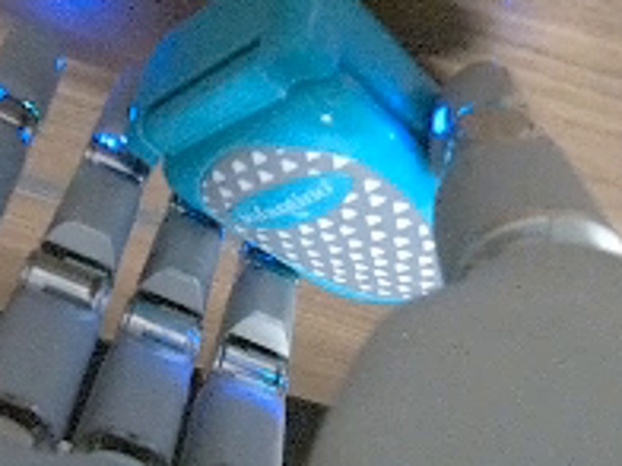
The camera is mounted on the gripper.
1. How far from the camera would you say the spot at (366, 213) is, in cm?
The depth of the spot at (366, 213) is 12.9 cm.
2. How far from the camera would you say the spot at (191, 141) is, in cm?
The depth of the spot at (191, 141) is 12.7 cm.
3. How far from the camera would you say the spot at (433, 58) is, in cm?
The depth of the spot at (433, 58) is 16.0 cm.
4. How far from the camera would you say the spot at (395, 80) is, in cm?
The depth of the spot at (395, 80) is 12.3 cm.
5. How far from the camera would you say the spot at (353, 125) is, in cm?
The depth of the spot at (353, 125) is 11.6 cm.
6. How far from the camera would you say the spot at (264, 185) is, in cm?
The depth of the spot at (264, 185) is 12.7 cm.
